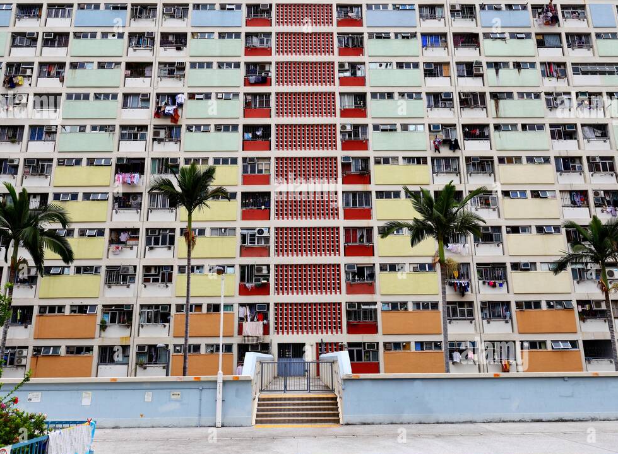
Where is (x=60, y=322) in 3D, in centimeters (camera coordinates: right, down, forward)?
(-1679, 646, 3301)

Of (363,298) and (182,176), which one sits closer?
(182,176)

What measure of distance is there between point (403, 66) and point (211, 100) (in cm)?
1524

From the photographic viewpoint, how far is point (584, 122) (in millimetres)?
37423

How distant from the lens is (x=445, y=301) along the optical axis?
26.3 metres

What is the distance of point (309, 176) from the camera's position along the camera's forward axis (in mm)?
36226

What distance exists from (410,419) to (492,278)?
1789 cm

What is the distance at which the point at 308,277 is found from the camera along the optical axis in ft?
113

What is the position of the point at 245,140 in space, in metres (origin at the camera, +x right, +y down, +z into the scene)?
(-4.80, -6.54, 36.83)

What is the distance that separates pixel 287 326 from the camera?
33.6 metres

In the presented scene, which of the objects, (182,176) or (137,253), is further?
(137,253)

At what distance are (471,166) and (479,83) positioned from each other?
6.86 metres

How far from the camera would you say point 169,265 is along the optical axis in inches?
1356

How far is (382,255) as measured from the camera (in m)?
34.9

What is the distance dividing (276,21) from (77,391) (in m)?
30.9

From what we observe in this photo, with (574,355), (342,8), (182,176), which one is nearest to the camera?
(182,176)

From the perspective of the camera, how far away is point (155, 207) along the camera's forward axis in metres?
35.5

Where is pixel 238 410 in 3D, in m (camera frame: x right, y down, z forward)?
(-2.87, 7.44, 19.83)

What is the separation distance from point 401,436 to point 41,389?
14.2 m

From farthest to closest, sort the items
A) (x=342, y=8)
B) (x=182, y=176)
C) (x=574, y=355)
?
(x=342, y=8)
(x=574, y=355)
(x=182, y=176)

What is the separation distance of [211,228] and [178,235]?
2.37 m

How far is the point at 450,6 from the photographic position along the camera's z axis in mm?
39339
